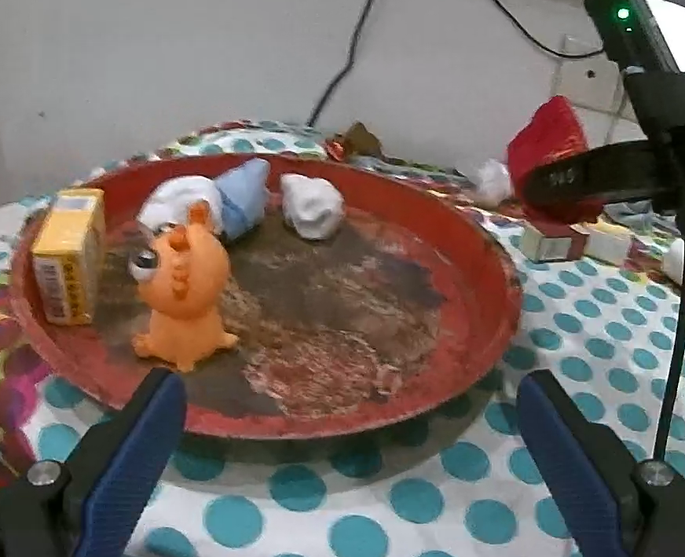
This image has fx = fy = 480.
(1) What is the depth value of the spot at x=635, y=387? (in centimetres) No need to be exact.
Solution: 27
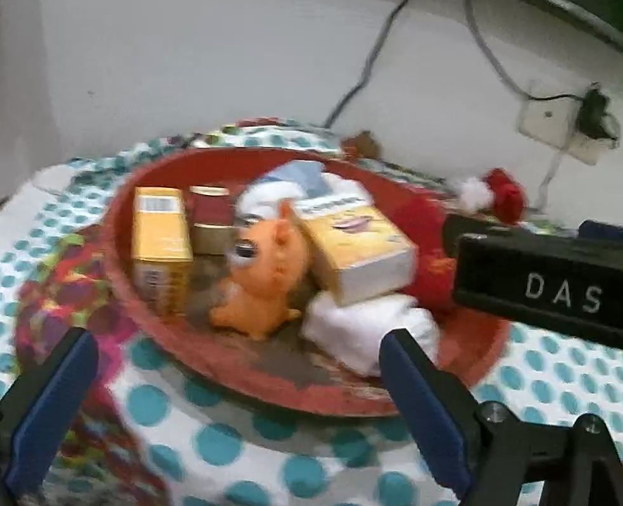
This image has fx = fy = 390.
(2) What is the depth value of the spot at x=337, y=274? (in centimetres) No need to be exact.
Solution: 22
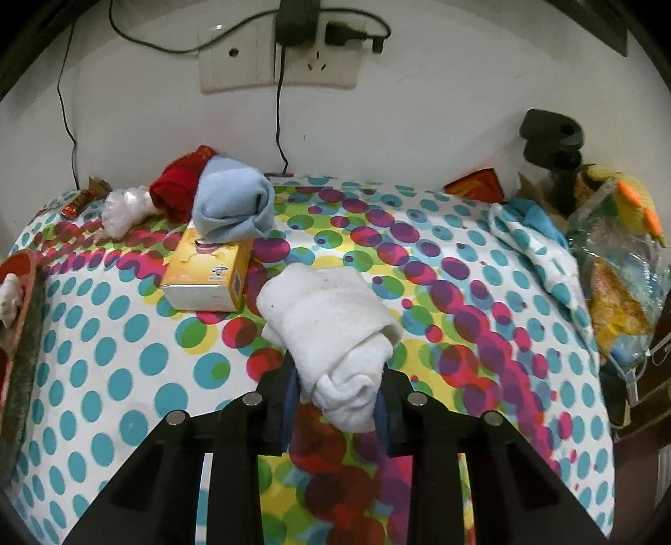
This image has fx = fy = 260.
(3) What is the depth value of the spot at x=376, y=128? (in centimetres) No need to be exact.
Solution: 24
